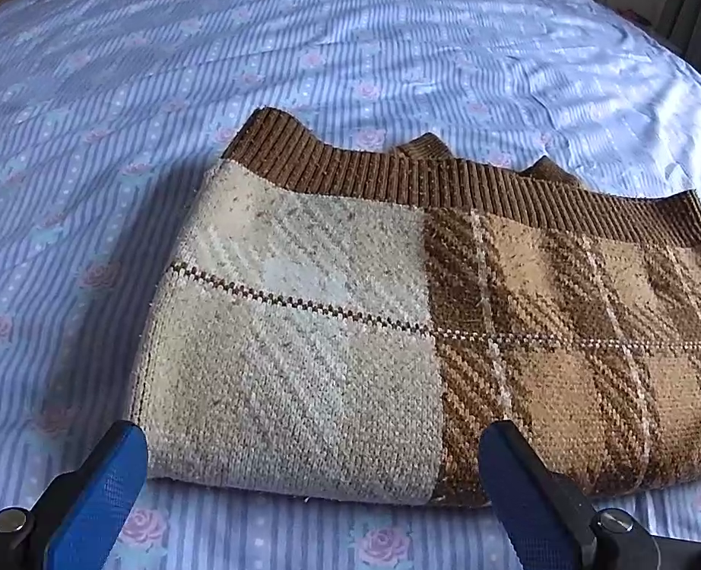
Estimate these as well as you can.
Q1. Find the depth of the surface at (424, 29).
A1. 522 millimeters

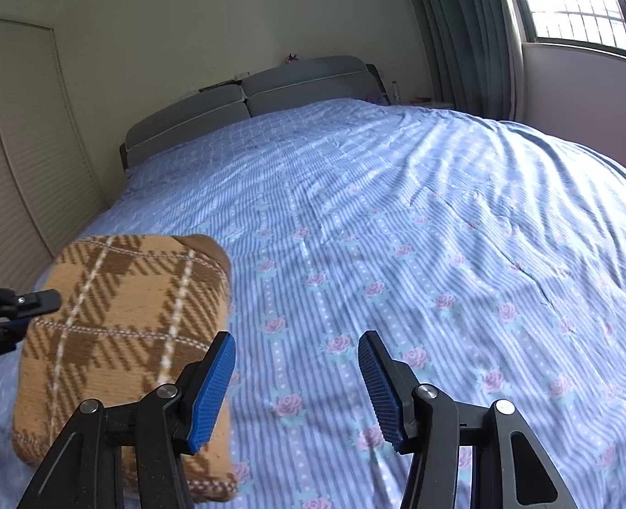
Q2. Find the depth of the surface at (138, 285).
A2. 196 millimeters

